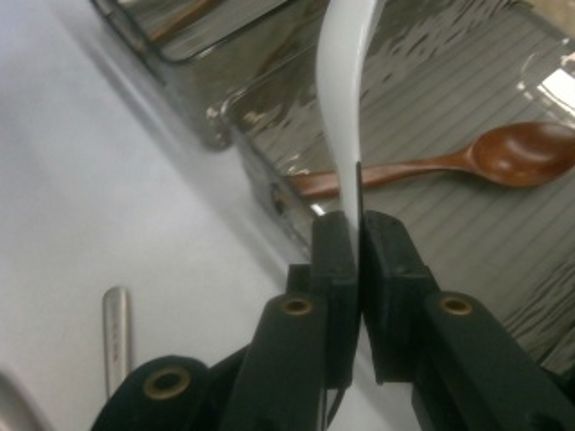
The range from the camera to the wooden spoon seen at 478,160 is 21.6 centimetres.
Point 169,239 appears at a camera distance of 22.8 centimetres.
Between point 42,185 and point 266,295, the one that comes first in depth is point 266,295.
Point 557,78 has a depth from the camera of 25.4 centimetres.
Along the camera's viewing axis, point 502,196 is 22.4 centimetres out.
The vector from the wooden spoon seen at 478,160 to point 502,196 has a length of 2.8 centimetres.
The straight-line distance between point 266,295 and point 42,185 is 15.4 centimetres.
